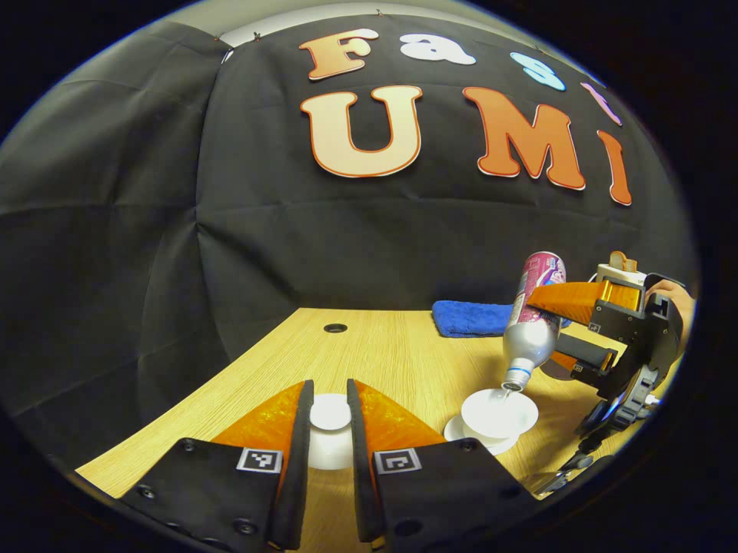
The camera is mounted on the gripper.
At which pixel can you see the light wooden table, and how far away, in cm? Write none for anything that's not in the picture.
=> (387, 362), 43.1 cm
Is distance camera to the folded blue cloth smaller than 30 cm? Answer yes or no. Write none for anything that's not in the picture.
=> No.
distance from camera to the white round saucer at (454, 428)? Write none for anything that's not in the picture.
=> Roughly 21.4 cm.
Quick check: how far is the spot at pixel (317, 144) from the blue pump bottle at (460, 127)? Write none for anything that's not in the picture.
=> none
